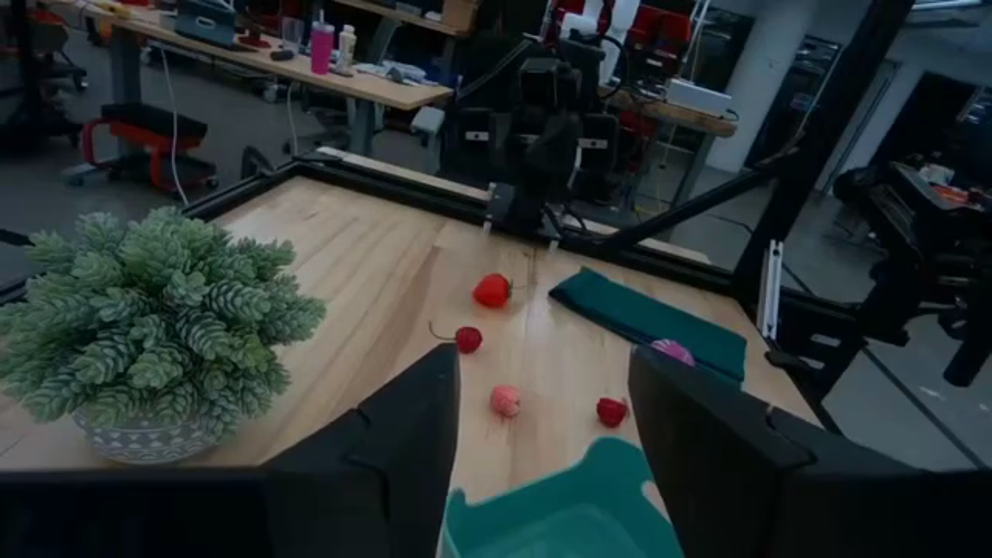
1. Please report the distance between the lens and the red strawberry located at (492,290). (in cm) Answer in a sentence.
Relative to the camera, the red strawberry located at (492,290) sits at a depth of 57.0 cm.
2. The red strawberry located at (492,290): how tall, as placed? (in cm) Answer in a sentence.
In this pose, the height of the red strawberry located at (492,290) is 2.4 cm.
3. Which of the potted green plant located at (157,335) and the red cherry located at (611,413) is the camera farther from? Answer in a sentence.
Of the two, the potted green plant located at (157,335) and the red cherry located at (611,413), the farther is the red cherry.
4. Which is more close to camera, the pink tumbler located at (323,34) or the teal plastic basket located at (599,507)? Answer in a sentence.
Between the teal plastic basket located at (599,507) and the pink tumbler located at (323,34), the nearer to the camera turns out to be the teal plastic basket.
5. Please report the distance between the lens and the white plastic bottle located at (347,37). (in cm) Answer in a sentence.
The camera sees the white plastic bottle located at (347,37) at a depth of 220.8 cm.
